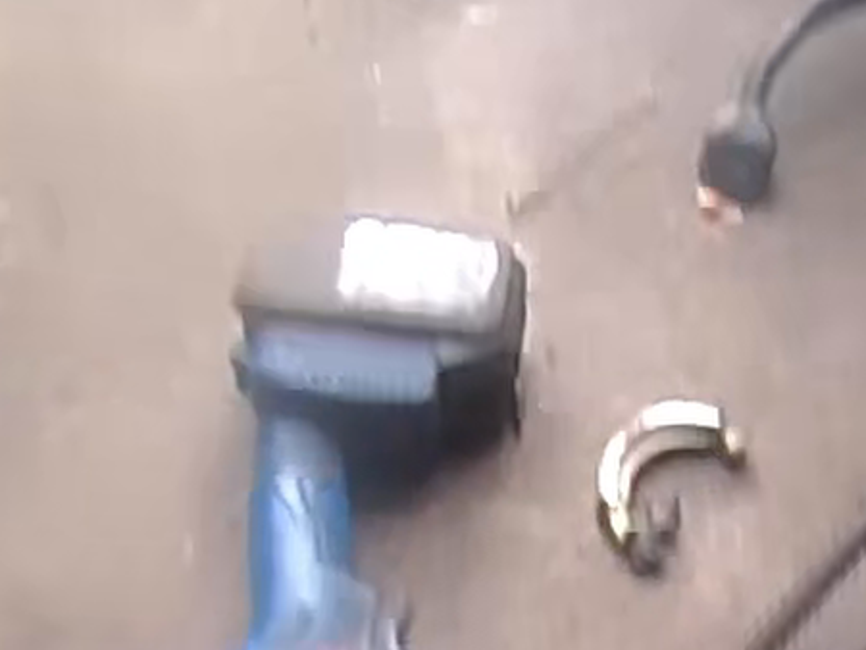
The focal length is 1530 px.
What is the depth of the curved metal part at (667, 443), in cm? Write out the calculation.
Edge pixels: (722, 408), (608, 547)
True span ≈ 7.5 cm
Apparent span = √((722 - 608)² + (547 - 408)²) = 180 px
Depth = focal length · true span / apparent span = 1530 · 7.5 / 180 = 63.8 cm
